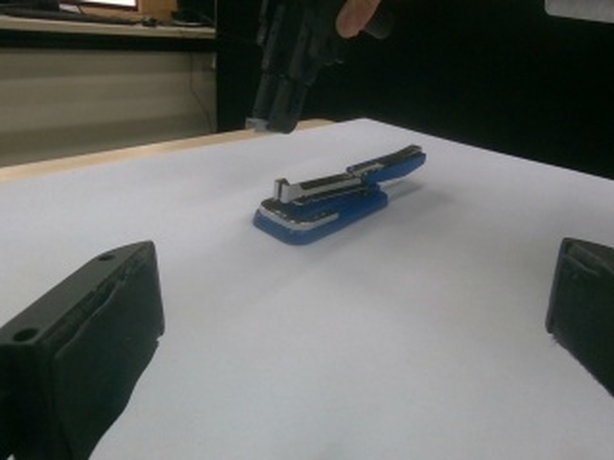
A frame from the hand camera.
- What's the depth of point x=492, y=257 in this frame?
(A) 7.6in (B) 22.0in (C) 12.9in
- (C)
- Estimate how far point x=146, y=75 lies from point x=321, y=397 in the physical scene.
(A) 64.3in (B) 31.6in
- (A)
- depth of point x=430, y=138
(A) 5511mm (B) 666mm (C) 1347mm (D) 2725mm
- (B)
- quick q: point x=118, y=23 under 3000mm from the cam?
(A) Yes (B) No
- (A)
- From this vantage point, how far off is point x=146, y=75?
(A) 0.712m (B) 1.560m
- (B)
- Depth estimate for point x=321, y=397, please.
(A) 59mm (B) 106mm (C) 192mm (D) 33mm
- (C)
